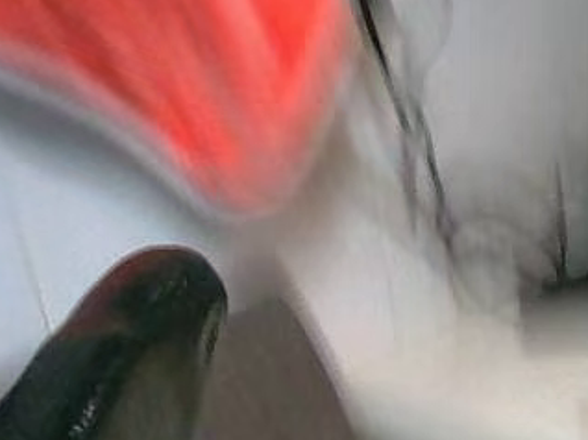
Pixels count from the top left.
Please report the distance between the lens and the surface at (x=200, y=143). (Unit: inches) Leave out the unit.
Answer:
17.8
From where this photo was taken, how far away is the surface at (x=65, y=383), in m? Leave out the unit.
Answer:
0.069
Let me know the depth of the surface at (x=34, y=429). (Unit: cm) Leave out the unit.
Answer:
6.5
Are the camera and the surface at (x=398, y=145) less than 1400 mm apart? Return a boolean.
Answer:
True
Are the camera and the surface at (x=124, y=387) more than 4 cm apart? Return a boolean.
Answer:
True
